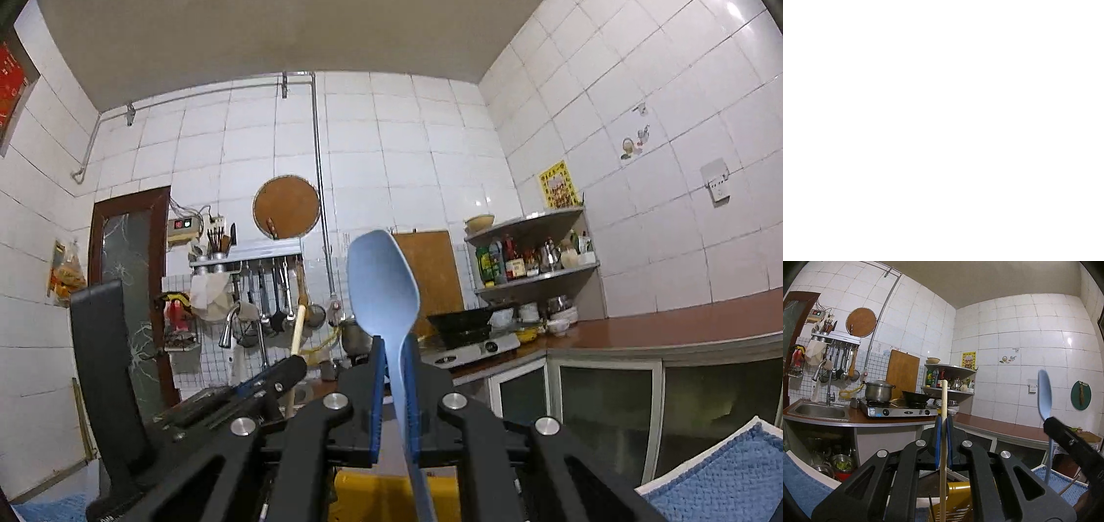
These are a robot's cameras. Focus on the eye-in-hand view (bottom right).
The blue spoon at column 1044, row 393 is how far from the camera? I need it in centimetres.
It's 9.5 cm away.

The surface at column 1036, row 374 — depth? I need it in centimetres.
Somewhere near 119.4 cm.

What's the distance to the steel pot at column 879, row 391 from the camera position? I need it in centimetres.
The depth is 91.9 cm.

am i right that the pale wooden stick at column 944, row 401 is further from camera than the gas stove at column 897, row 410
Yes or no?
no

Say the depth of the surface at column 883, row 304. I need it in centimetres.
Maybe 114.2 cm.

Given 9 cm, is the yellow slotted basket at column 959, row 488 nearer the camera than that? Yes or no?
no

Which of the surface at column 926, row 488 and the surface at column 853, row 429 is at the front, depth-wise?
Closer: the surface at column 853, row 429

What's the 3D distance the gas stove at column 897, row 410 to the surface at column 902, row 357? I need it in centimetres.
About 77.2 cm apart.

